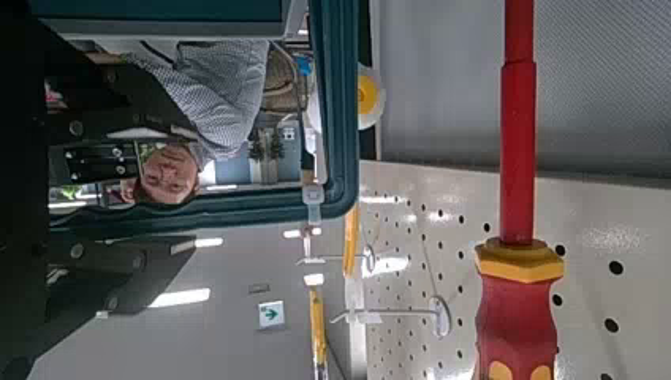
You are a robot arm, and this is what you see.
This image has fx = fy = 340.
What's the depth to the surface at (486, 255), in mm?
Maybe 105 mm.
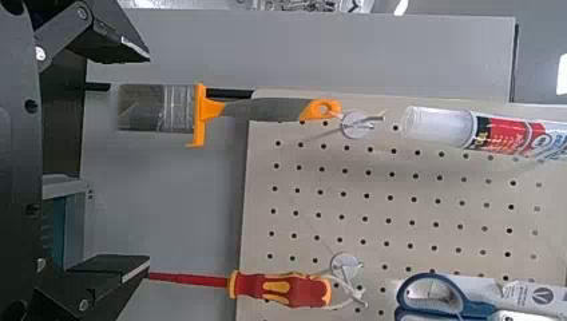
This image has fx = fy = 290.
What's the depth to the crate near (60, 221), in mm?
Maybe 396 mm.
